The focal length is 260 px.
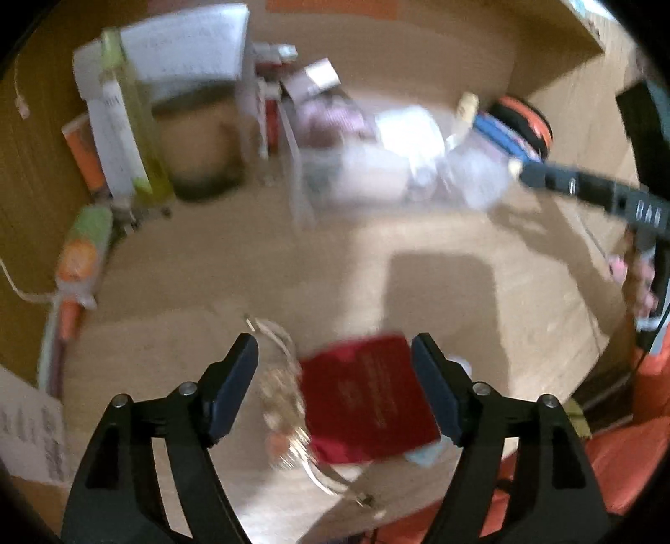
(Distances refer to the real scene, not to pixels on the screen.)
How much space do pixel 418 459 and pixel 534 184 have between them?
0.613ft

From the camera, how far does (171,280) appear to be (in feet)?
0.591

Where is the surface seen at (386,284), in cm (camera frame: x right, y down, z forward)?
(4.0, 1.0, 19.5)

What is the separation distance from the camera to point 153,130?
17.7 centimetres

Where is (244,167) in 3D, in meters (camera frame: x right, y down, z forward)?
(-0.095, -0.109, 0.243)

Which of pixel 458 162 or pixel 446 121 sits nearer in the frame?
pixel 458 162

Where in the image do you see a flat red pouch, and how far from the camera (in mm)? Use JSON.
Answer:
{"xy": [369, 398], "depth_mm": 127}

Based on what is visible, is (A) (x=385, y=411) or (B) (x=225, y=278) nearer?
(A) (x=385, y=411)

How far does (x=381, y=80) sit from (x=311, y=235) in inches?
13.40

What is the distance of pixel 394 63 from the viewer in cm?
32.6

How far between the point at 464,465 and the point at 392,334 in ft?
0.404

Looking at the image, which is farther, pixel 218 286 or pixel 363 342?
pixel 218 286

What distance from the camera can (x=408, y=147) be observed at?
0.227 metres

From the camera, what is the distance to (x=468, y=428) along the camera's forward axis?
57 mm

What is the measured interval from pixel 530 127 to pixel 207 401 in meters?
0.572

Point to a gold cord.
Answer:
[281,398]

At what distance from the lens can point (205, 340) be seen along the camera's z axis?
0.505 feet

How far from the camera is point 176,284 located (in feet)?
0.587

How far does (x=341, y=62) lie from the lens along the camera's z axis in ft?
1.020
